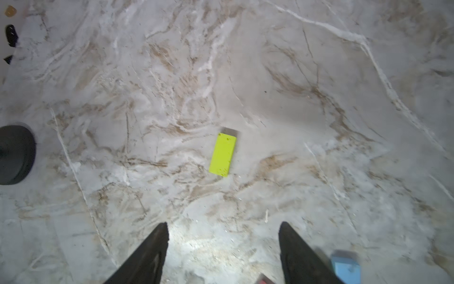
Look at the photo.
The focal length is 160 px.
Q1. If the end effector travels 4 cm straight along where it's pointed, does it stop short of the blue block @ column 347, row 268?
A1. Yep

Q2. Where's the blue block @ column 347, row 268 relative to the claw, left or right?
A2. Right

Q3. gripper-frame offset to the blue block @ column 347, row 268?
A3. 15.9 cm to the right, 14.2 cm down, 5.4 cm forward

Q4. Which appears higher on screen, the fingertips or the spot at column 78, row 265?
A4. The fingertips

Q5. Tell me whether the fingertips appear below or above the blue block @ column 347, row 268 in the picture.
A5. Above

